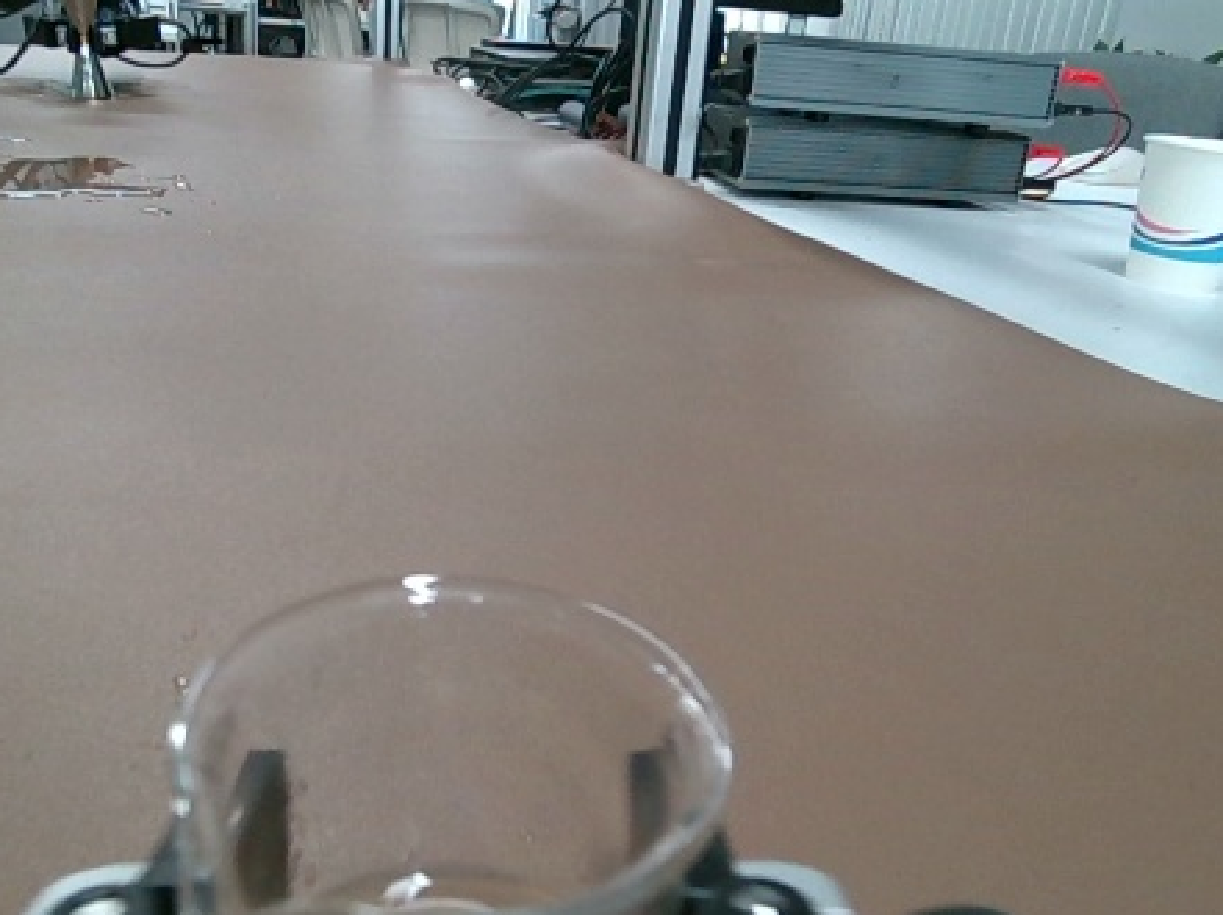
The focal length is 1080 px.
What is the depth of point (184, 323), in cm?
40.3
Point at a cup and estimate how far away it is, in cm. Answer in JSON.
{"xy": [450, 786], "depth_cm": 18.2}
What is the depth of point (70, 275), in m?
0.448
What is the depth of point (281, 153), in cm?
80.4
